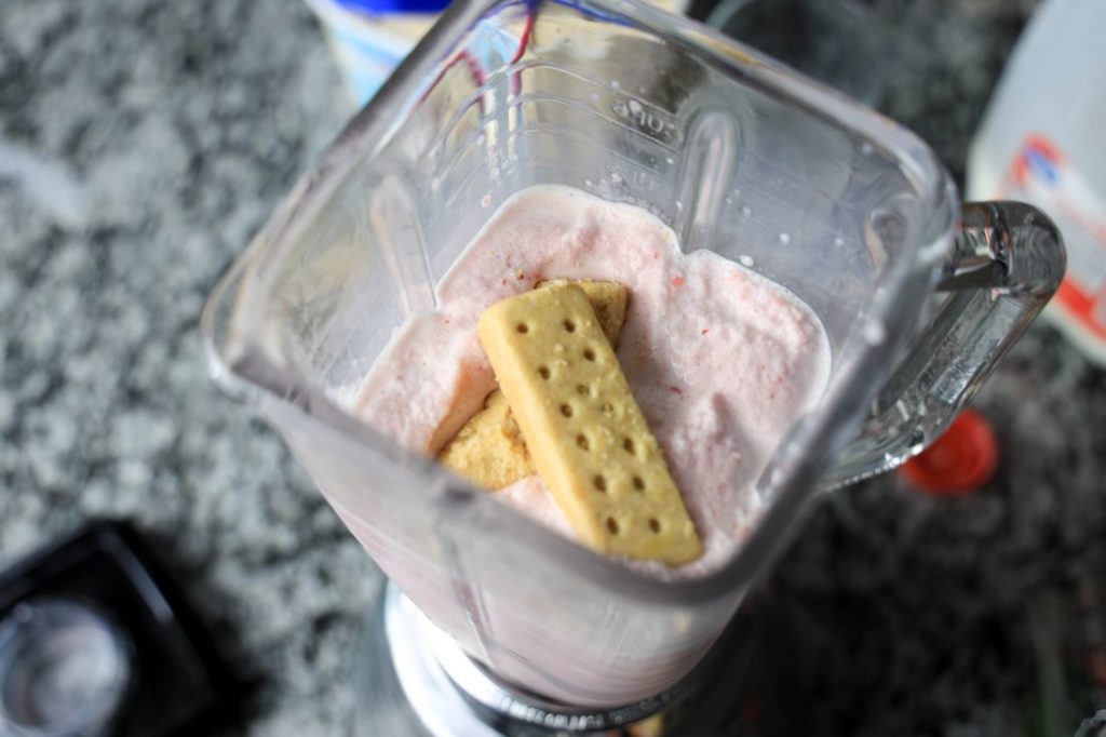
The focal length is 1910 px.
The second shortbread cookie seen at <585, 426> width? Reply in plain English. About 2.6 cm across.
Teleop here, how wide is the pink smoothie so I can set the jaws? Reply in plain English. The pink smoothie: about 10.1 cm.
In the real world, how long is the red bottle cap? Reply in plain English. Approximately 3.4 cm.
